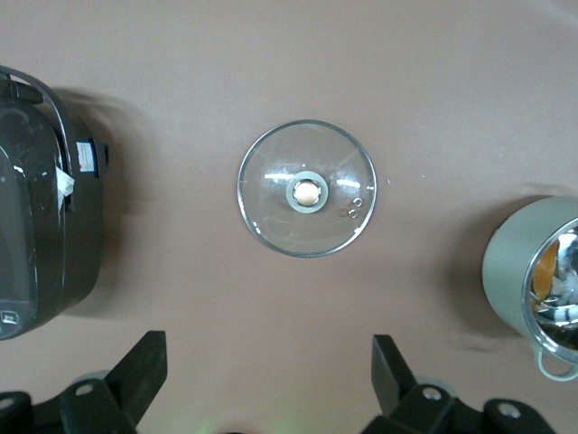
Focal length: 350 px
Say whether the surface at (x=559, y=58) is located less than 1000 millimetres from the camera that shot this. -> yes
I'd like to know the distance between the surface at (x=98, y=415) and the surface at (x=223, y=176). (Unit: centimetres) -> 55.0
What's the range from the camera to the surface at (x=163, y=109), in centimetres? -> 60.3
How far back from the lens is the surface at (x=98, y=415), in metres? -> 0.089
